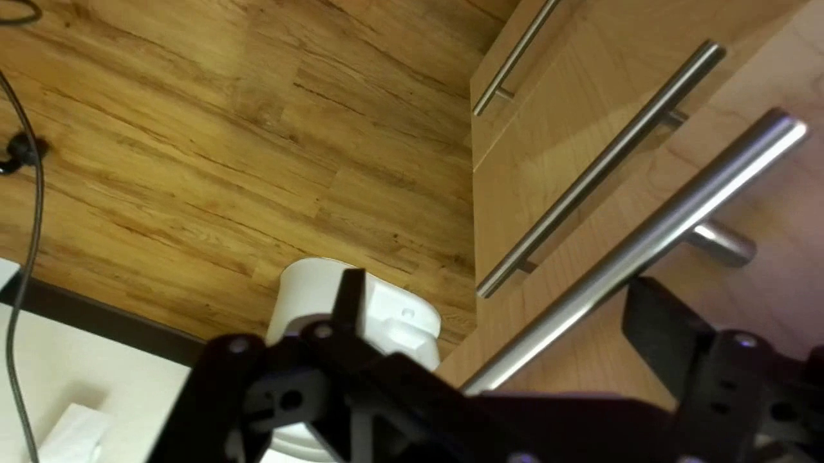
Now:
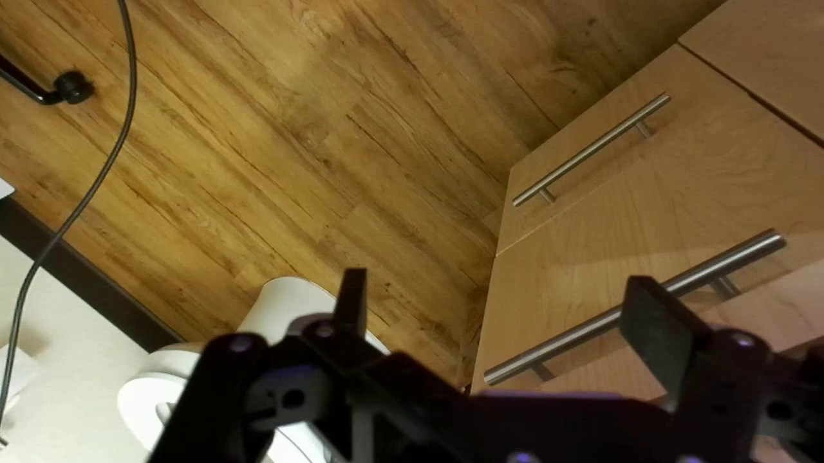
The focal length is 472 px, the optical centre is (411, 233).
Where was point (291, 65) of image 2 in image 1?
[221, 52]
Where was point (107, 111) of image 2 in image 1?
[69, 161]
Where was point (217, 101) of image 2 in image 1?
[166, 113]
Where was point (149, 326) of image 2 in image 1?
[192, 348]
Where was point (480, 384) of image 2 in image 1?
[479, 301]
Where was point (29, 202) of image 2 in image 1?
[39, 272]
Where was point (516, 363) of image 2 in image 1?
[503, 267]
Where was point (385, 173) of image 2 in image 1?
[353, 129]
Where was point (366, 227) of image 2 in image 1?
[355, 188]
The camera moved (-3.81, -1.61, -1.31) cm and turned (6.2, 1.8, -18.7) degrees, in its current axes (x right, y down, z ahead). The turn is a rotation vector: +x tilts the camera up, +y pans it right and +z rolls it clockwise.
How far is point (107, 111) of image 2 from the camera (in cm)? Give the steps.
Match in image 1: (69, 161)
Lens distortion: small
Without the rotation = (69, 161) rotated by (-6.2, -1.8, 18.7) degrees = (88, 103)
Parallax in x = 88 - 107 = -19 px
Pixels from centre = 88 - 411 = -323 px
Depth = (focal length * move right - pixels from centre * move ahead) / parallax = (472 * (-3.81) - (-323) * (-1.31)) / (-19) = (-1798.32 - 423.13) / (-19) = -2221.45 / (-19) = 116.9 cm
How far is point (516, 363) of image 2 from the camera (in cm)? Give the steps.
Match in image 1: (503, 267)
Lens distortion: small
Without the rotation = (503, 267) rotated by (-6.2, -1.8, 18.7) degrees = (465, 344)
Parallax in x = 465 - 516 = -51 px
Pixels from centre = 465 - 411 = 54 px
Depth = (focal length * move right - pixels from centre * move ahead) / parallax = (472 * (-3.81) - 54 * (-1.31)) / (-51) = (-1798.32 - (-70.74)) / (-51) = -1727.58 / (-51) = 33.9 cm
